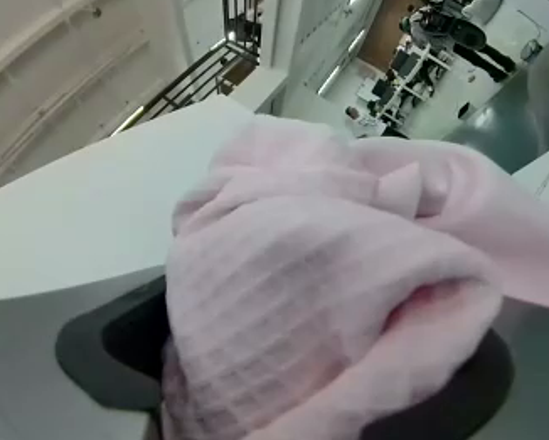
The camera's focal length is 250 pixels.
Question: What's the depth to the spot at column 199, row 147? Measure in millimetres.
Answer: 1393 mm from the camera.

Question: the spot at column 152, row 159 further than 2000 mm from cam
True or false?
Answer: false

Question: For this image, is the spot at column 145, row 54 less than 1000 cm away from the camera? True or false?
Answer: true

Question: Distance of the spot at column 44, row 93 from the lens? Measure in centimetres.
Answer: 352.5 cm.

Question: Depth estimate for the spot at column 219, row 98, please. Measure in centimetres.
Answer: About 149.1 cm from the camera.

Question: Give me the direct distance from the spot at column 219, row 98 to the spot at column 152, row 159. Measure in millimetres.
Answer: That's roughly 581 mm.

